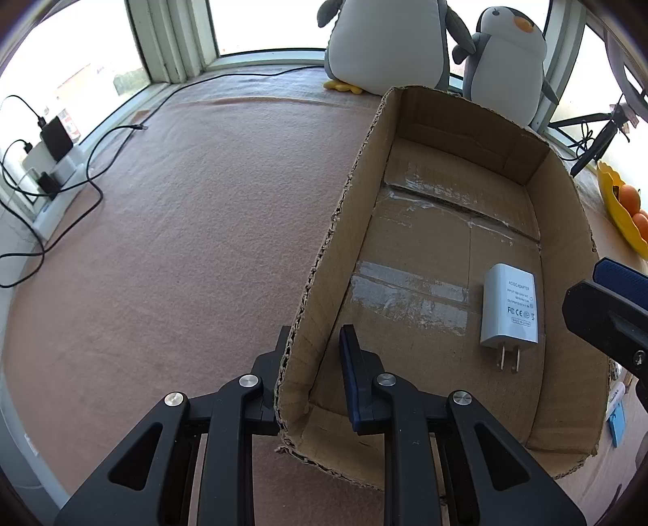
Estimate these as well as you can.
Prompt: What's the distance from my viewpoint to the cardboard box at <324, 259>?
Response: 0.09 meters.

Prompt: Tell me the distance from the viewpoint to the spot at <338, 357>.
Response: 0.13 meters.

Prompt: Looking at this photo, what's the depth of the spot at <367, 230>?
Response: 0.17 meters.

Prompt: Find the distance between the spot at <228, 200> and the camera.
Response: 0.19 meters.

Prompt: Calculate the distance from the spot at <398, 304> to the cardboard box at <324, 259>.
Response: 0.07 meters.

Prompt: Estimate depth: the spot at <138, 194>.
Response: 0.20 meters.

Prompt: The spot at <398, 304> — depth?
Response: 0.14 meters.

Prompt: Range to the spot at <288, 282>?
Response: 0.15 meters.

